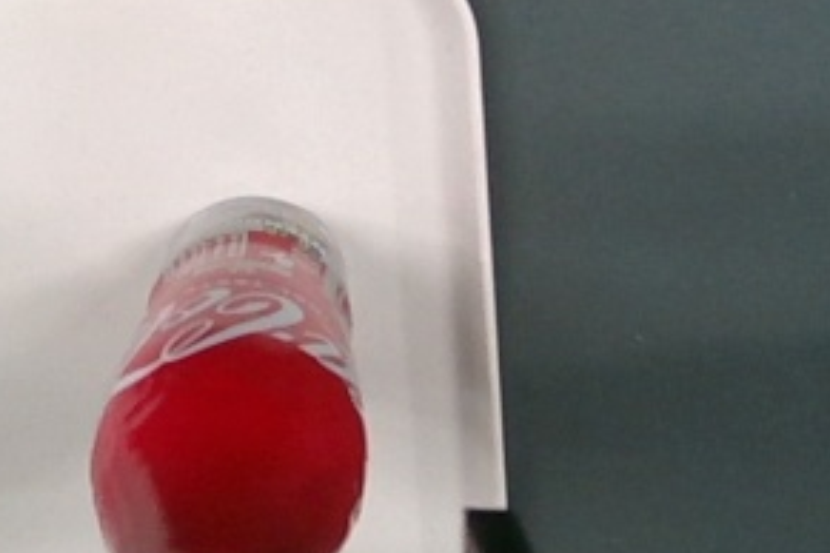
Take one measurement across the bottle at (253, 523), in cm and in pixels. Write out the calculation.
Actual size ≈ 3.9 cm
Opposite edges: (101, 517), (349, 528)
Size in pixels = √((349 − 101)² + (528 − 517)²) = 248 px
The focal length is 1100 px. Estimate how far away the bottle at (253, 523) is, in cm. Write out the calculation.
Depth = focal length × actual size / size in pixels = 1100 × 3.9 / 248 = 17.3 cm
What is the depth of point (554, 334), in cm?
30.9
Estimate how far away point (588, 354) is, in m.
0.310
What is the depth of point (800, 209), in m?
0.302
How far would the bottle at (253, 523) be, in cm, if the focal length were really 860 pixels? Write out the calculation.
Depth = focal length × actual size / size in pixels = 860 × 3.9 / 248 = 13.5 cm
